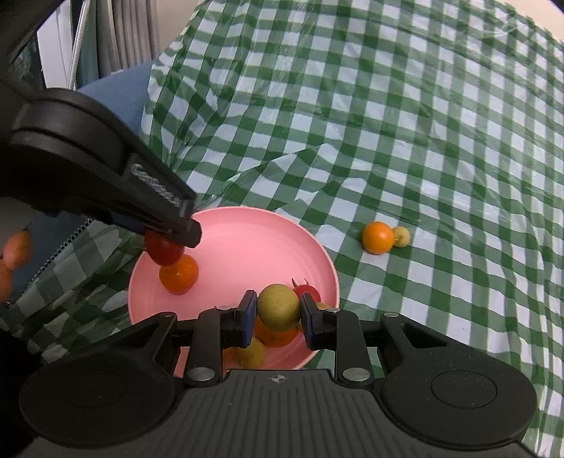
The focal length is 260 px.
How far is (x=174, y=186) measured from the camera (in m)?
0.103

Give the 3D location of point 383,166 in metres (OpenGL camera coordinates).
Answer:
(0.175, 0.117, -0.409)

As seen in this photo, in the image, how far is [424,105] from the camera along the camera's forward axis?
1.239ft

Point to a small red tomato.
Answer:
(308,289)

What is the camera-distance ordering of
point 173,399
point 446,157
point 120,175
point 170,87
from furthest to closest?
point 446,157 > point 170,87 > point 120,175 > point 173,399

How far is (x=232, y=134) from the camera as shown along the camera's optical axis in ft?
1.371

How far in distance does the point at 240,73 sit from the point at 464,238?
47.4 centimetres

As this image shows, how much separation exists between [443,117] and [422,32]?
18.3cm

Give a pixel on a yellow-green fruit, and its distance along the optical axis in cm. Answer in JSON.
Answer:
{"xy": [278, 307], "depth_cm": 12.1}

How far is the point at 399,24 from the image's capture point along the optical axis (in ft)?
1.123

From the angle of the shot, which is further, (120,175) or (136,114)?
(136,114)

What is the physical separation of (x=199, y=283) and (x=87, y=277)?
127 millimetres

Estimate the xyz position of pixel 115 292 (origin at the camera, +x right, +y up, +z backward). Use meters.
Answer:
(-0.170, -0.058, -0.230)

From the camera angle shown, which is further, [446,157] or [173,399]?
[446,157]

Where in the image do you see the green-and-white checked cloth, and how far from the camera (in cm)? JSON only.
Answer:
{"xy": [423, 140], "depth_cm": 38.8}

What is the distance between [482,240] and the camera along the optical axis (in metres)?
0.312

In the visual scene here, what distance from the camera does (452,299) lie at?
10.01 inches

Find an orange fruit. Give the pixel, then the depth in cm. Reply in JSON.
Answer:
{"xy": [178, 274], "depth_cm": 22.8}

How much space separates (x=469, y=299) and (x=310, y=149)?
1.049 feet

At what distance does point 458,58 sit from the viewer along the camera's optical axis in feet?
1.091

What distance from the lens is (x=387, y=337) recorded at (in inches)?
3.09

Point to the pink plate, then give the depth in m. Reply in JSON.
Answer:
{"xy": [254, 240], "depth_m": 0.291}
